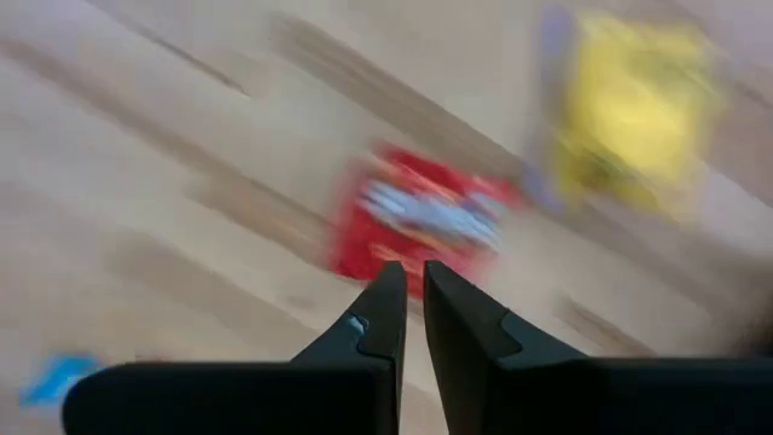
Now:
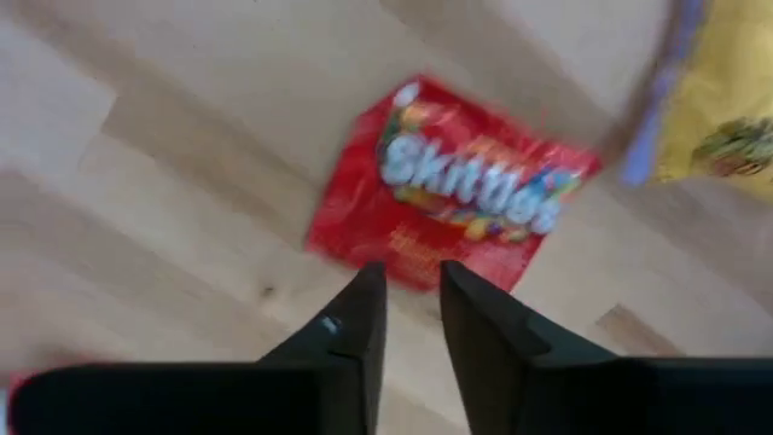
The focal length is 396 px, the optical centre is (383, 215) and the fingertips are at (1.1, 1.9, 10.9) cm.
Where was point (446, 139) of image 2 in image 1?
[410, 184]
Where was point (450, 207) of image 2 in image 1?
[424, 232]
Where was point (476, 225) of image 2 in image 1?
[442, 241]
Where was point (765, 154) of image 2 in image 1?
[620, 173]
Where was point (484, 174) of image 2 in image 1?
[442, 206]
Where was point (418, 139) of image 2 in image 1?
[391, 186]
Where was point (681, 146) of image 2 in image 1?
[569, 174]
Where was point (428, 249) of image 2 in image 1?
[413, 263]
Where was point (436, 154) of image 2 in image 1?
[405, 195]
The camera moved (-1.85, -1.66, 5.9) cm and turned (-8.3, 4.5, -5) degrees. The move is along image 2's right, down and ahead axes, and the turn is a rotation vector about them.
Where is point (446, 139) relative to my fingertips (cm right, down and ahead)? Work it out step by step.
Match in image 1: (410, 184)
Lens distortion: small
Without the rotation = (410, 184) rotated by (8.3, -4.5, 5) degrees = (384, 127)
Disparity in x = 384 - 446 = -62 px
Pixels from centre = 384 - 383 = 1 px
Depth = (focal length · move right - pixels from centre · move ahead) / disparity = (396 · (-1.85) - 1 · 5.9) / (-62) = (-732.6 - 5.9) / (-62) = -738.5 / (-62) = 11.9 cm
Right of the camera = (x - centre x) · depth / focal length = (446 - 383) · 11.9 / 396 = 1.9 cm
Down from the camera = (y - centre y) · depth / focal length = (139 - 215) · 11.9 / 396 = -2.3 cm
From the fingertips = (right, down, depth) - fingertips = (1.9, -2.3, 11.9) - (1.1, 1.9, 10.9) = (0.8, -4.2, 1.0) cm
Between the fingers? no
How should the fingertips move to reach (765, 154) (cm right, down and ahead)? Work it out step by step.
Match in image 1: (620, 173)
Lens distortion: small
Without the rotation = (620, 173) rotated by (8.3, -4.5, 5) degrees = (589, 136)
Disparity in x = 589 - 765 = -176 px
Pixels from centre = 589 - 383 = 206 px
Depth = (focal length · move right - pixels from centre · move ahead) / disparity = (396 · (-1.85) - 206 · 5.9) / (-176) = (-732.6 - 1215.4) / (-176) = -1948 / (-176) = 11.1 cm
Right of the camera ≈ 10.9 cm
Down from the camera ≈ -1.7 cm
From the fingertips = (right, down, depth) - fingertips = (10.9, -1.7, 11.1) - (1.1, 1.9, 10.9) = (9.8, -3.6, 0.2) cm
Between the fingers? no
